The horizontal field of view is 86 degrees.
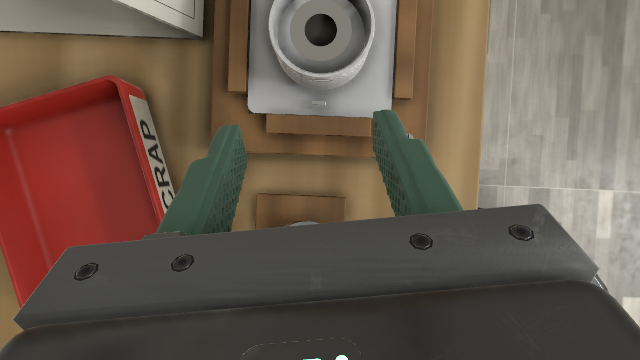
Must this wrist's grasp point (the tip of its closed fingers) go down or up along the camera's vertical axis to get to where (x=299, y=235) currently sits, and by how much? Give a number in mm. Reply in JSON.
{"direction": "down", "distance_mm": 33}

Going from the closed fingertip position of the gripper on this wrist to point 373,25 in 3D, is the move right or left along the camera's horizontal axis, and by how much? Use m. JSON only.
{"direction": "right", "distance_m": 0.034}

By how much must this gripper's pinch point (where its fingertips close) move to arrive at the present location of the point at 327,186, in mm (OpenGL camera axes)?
(11, -25, -70)

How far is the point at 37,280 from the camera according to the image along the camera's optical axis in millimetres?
222

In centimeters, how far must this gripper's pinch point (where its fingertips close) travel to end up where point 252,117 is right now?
6.7

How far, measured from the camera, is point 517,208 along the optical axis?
0.08 meters

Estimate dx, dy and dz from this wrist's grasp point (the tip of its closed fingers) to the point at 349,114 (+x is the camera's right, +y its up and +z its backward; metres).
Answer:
(0.024, 0.019, -0.047)

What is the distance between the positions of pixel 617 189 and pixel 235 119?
1.19 m

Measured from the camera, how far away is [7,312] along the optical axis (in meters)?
0.24

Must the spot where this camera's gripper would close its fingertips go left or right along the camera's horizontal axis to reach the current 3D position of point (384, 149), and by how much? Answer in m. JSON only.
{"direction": "right", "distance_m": 0.031}

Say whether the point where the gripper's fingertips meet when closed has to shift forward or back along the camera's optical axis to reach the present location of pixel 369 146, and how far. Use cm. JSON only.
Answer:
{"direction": "forward", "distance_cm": 5.2}

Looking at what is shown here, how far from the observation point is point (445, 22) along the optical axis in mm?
228

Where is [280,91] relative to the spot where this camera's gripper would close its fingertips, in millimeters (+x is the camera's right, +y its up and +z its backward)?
(-19, 34, -47)

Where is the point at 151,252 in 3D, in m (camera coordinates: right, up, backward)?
(-0.037, -0.016, -0.076)

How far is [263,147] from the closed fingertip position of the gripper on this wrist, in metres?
0.06

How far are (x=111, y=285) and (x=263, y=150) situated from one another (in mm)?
152

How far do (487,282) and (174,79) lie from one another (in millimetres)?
229

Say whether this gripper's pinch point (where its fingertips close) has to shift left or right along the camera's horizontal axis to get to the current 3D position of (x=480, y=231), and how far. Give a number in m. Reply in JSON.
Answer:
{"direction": "right", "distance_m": 0.039}

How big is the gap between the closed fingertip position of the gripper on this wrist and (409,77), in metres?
0.08

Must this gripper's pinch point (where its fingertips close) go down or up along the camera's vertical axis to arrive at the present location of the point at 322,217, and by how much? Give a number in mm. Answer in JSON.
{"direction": "down", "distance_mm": 46}
